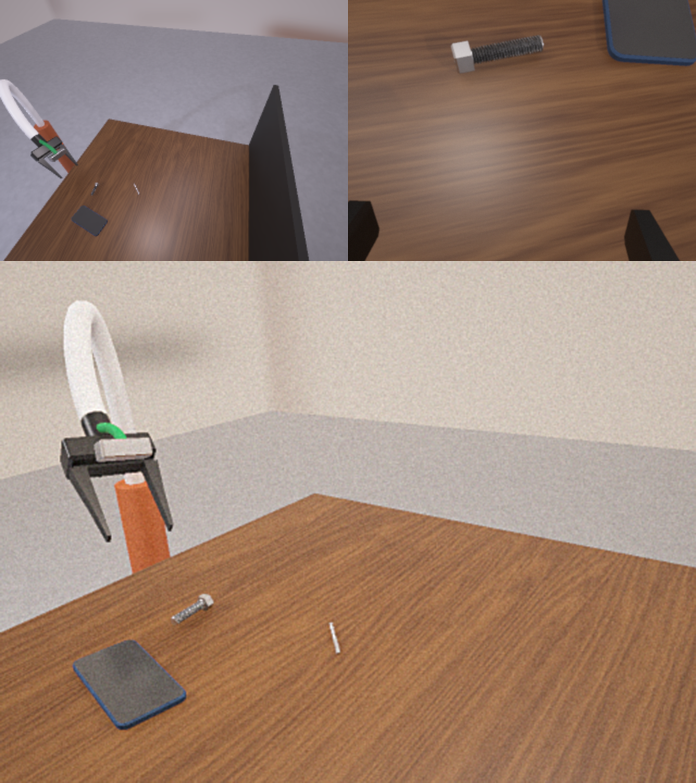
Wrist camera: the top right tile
**To get the tool pointing straight at the phone at pixel column 646, row 3, which way do I go and by how much? Use a full sentence.**
The sideways and vertical offset from the gripper's axis to the phone at pixel column 646, row 3 is 9.4 cm to the right and 3.7 cm up.

**Whether the bolt at pixel column 493, row 52 is to the gripper's right.**
Nope.

**Estimate how much forward motion is left before the fingertips come level with the bolt at pixel column 493, row 52. Use a full sentence.**
Moving straight along its axis, the tool tip reaches the level of the bolt at pixel column 493, row 52 after 13.2 cm.

**How far in front of the end effector tip, along its axis, is the phone at pixel column 646, row 3? Use a full sentence.**
Along where the gripper points, the separation between its tips and the phone at pixel column 646, row 3 is 19.0 cm.

**In the gripper's frame, what's the up/down move from the current aim to the bolt at pixel column 493, row 52? Use a full sentence.**
Relative to where the jaws point in the wrist view, the bolt at pixel column 493, row 52 is 1.5 cm up.

